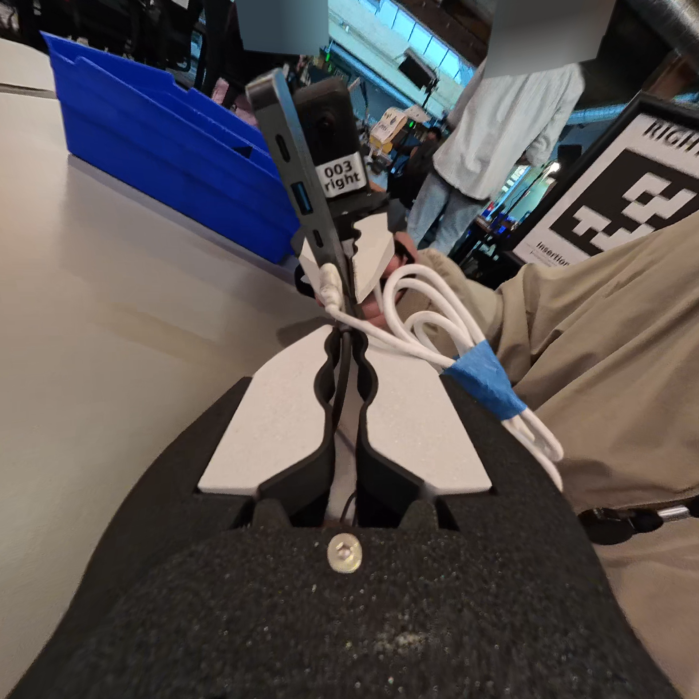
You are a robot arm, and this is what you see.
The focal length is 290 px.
depth gap the framed marker sign at (x=624, y=196) vs the grey usb hub at (x=287, y=151) = 38.5 centimetres.
range to the white usb plug at (x=328, y=283) = 13.5 centimetres.
Distance (the point at (x=122, y=245), the blue bin at (x=151, y=139)) = 13.8 centimetres.
est. distance the grey usb hub at (x=287, y=151) to the white usb plug at (x=328, y=283) = 5.2 centimetres.
the person at (x=503, y=132) z distance from camera = 141.6 centimetres.
the pale table at (x=113, y=340) depth value = 20.6 centimetres.
line length the person at (x=503, y=132) to the beige sleeve at (x=586, y=340) = 159.1 centimetres.
camera depth of the blue bin at (x=151, y=139) = 32.1 centimetres.
